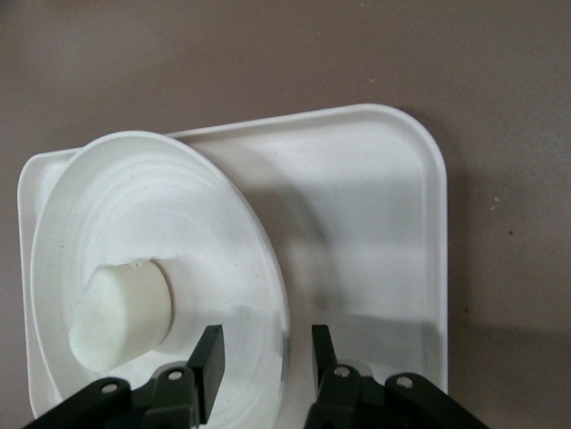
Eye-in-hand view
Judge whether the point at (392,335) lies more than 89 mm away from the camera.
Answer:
Yes
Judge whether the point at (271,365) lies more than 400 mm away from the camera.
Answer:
No
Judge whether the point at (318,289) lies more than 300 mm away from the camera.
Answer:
No
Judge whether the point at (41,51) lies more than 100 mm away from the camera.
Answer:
Yes
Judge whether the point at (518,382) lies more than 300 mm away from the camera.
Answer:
No
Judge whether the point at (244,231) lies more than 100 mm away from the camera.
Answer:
Yes
